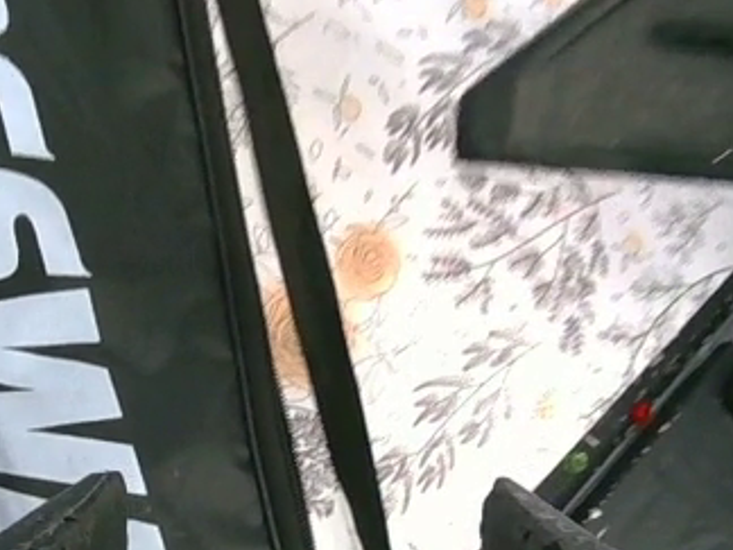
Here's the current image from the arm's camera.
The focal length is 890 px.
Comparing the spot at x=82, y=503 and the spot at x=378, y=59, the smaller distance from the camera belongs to the spot at x=82, y=503.
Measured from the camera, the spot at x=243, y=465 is 285 mm away.
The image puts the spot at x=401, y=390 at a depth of 340 mm.
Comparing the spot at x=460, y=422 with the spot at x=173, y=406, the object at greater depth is the spot at x=460, y=422.
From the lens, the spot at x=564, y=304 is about 390 mm away.
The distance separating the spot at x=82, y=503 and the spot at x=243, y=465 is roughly 165 mm.
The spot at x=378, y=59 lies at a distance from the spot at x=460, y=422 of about 153 mm.
